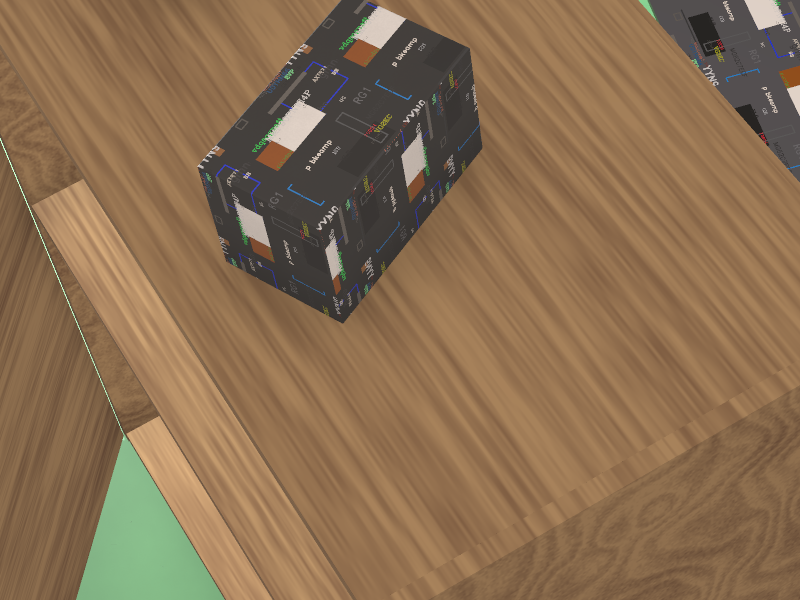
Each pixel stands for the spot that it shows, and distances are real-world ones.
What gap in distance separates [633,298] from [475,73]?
152mm

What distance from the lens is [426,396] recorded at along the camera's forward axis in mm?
1011

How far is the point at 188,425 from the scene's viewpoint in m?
1.36

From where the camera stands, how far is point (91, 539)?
1666mm

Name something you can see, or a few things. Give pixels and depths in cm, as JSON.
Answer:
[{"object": "box", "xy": [343, 156], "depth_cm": 99.4}]

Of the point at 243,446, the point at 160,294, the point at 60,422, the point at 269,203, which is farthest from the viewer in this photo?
the point at 60,422

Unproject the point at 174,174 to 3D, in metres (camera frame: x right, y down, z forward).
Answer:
(-0.108, -0.060, 1.094)

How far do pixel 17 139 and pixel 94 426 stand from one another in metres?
0.30

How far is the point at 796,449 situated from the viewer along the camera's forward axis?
3.416ft

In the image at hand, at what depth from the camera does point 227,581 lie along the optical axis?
1632 millimetres

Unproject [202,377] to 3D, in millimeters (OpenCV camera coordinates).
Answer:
(-119, 47, 1379)

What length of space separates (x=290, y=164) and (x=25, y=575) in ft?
2.06

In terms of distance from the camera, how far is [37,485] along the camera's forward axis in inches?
60.68

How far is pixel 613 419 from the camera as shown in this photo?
99.4cm

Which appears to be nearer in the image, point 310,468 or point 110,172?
point 310,468

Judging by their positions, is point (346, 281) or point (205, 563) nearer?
point (346, 281)

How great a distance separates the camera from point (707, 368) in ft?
3.29

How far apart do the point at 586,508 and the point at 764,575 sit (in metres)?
0.20
